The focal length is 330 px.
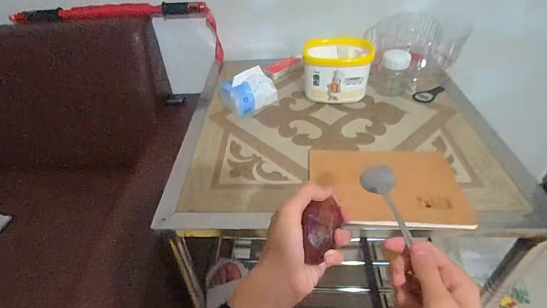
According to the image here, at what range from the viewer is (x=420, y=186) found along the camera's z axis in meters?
0.583

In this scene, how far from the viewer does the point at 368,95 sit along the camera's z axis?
844mm

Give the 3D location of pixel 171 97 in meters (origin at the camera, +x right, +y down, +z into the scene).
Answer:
(-0.321, -0.177, 1.018)

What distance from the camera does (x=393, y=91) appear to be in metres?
0.840

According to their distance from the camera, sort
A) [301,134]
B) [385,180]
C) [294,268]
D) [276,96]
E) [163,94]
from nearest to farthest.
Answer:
1. [294,268]
2. [385,180]
3. [301,134]
4. [276,96]
5. [163,94]

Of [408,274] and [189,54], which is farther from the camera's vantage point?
[189,54]

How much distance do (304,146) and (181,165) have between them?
256 millimetres

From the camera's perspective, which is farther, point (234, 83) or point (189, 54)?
point (189, 54)

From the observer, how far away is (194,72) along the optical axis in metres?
1.069

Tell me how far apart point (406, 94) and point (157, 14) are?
743mm

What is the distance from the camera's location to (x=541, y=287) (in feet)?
4.313

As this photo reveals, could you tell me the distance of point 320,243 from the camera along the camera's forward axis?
34.6cm

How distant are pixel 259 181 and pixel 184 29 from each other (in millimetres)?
622

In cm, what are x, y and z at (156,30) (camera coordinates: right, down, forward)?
(-35.9, -37.7, 98.8)

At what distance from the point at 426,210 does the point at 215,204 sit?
0.354 metres

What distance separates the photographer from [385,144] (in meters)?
0.682

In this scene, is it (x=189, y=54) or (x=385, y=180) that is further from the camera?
(x=189, y=54)

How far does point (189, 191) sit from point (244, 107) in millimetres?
265

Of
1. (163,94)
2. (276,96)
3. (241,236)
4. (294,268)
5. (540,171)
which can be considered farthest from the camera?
(540,171)

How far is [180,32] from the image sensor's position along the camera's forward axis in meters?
1.000

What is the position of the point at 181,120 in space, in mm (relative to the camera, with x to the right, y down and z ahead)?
(-289, -104, 1013)

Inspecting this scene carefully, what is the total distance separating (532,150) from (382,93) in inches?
35.79

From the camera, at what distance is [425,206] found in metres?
0.557
